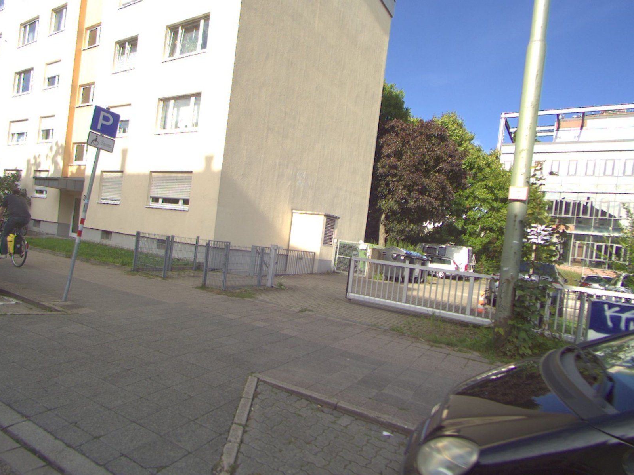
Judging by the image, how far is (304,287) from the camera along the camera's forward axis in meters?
11.5

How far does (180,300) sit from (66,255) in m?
6.90

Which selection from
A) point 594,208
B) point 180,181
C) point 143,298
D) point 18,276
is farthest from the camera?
point 594,208

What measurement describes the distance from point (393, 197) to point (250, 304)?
18233 mm

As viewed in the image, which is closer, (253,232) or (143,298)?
(143,298)

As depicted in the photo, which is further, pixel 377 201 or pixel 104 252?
pixel 377 201

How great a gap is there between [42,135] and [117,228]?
29.7 ft

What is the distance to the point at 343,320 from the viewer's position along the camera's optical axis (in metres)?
7.67

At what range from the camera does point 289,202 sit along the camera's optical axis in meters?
16.6

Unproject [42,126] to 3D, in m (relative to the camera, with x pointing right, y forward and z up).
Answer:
(-14.63, 20.23, 5.70)

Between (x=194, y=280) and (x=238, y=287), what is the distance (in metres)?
1.38

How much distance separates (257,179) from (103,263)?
6.06m

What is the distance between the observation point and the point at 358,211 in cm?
2259

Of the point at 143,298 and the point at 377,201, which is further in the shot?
the point at 377,201

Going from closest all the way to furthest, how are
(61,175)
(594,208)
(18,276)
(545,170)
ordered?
(545,170) < (18,276) < (61,175) < (594,208)

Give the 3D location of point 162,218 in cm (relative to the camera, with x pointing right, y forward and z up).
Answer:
(-586, 1454, 68)

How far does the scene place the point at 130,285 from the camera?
334 inches

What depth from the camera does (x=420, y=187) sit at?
2255 centimetres

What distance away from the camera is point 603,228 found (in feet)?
124

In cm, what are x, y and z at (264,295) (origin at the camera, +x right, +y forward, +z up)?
(-128, 937, -137)

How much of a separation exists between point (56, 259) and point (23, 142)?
1456cm

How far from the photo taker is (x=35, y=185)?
2028 centimetres

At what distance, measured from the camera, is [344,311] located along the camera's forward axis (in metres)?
8.64
